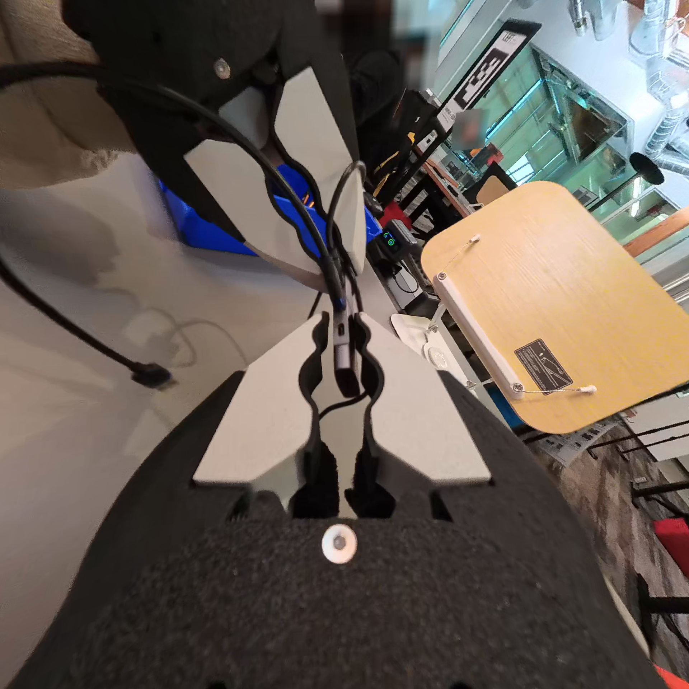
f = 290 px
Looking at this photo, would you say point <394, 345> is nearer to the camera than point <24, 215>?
yes

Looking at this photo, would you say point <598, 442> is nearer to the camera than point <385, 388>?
no

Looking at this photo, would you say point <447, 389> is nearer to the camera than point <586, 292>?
yes

